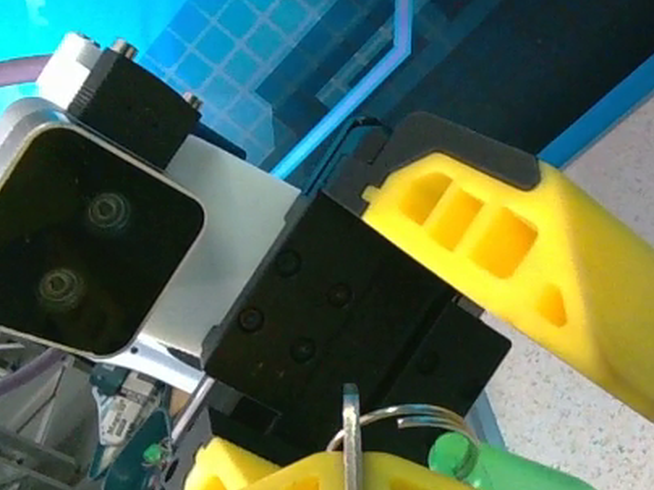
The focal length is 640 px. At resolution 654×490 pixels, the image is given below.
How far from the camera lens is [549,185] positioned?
3.97 inches

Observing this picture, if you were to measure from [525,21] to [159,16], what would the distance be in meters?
0.386

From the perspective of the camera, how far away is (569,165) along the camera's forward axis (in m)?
0.705

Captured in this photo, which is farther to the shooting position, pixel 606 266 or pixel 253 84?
pixel 253 84

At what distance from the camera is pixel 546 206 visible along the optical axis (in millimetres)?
100

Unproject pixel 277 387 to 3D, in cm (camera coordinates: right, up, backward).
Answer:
(-1.2, -3.5, -15.5)

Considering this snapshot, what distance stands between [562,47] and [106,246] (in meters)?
0.680

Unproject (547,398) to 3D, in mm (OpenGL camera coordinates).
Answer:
(190, -132, -536)

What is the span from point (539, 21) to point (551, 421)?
42.2 centimetres

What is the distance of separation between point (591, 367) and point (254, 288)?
0.273ft

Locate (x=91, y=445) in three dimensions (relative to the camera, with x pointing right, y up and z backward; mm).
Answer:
(-1295, -1106, -3507)

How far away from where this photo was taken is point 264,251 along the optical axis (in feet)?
0.542

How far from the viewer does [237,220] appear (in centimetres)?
16.2

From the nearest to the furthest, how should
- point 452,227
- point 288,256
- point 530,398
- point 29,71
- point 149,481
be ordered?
point 452,227, point 288,256, point 29,71, point 530,398, point 149,481

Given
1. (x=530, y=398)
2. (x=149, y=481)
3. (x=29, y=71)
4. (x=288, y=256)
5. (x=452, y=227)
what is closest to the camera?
(x=452, y=227)

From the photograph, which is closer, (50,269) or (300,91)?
(50,269)

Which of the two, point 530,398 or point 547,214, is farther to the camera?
point 530,398

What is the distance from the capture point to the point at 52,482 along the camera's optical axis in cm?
343.8

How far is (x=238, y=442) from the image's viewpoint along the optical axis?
0.142 metres

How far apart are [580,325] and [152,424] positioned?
3.219ft

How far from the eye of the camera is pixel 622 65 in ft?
2.337

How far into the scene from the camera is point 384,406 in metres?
0.162

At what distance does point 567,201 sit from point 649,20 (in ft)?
2.334
